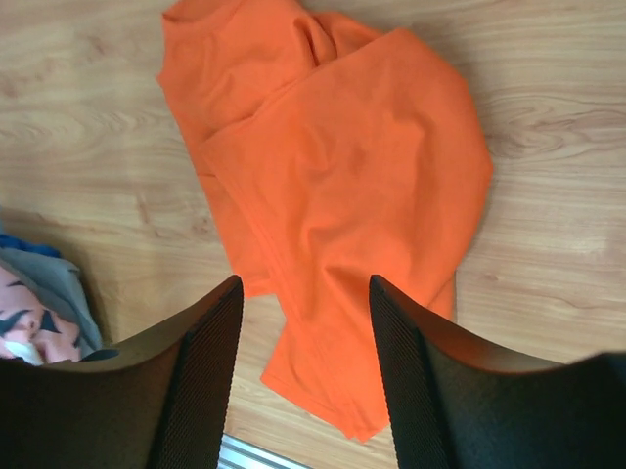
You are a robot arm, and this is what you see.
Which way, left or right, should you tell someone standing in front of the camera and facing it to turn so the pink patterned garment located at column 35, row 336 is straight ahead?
right

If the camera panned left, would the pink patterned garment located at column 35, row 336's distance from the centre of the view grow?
no

